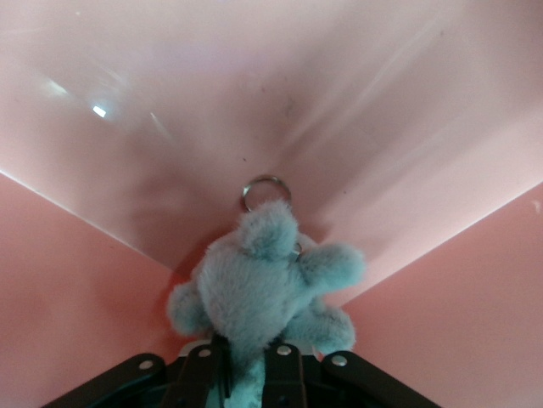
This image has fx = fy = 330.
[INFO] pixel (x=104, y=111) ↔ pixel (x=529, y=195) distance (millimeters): 221
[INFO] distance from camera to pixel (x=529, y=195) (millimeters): 182
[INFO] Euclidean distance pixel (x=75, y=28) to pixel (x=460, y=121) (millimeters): 166
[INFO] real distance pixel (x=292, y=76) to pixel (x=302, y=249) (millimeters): 74
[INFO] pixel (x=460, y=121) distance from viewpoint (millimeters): 154
